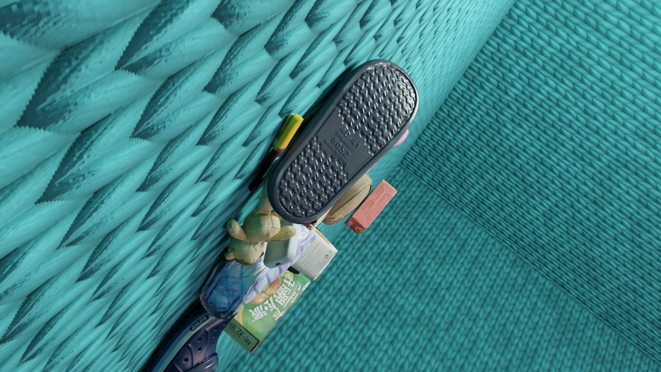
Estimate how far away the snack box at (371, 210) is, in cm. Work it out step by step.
Opposite edges: (390, 184), (352, 230)
Actual size ≈ 13.6 cm
Size in pixels = √((390 − 352)² + (230 − 184)²) = 60 px
Focal length ≈ 470 px
Depth = focal length × actual size / size in pixels = 470 × 13.6 / 60 = 106.5 cm
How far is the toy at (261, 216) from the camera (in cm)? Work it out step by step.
Opposite edges: (267, 178), (226, 260)
Actual size ≈ 12.4 cm
Size in pixels = √((267 − 226)² + (260 − 178)²) = 92 px
Depth = focal length × actual size / size in pixels = 470 × 12.4 / 92 = 63.3 cm
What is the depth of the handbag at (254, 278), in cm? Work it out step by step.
Opposite edges: (205, 309), (302, 225)
Actual size ≈ 21.4 cm
Size in pixels = √((302 − 205)² + (309 − 225)²) = 128 px
Depth = focal length × actual size / size in pixels = 470 × 21.4 / 128 = 78.6 cm
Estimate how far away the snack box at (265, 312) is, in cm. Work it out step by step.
Opposite edges: (300, 273), (239, 344)
Actual size ≈ 22.2 cm
Size in pixels = √((300 − 239)² + (344 − 273)²) = 94 px
Depth = focal length × actual size / size in pixels = 470 × 22.2 / 94 = 111.0 cm
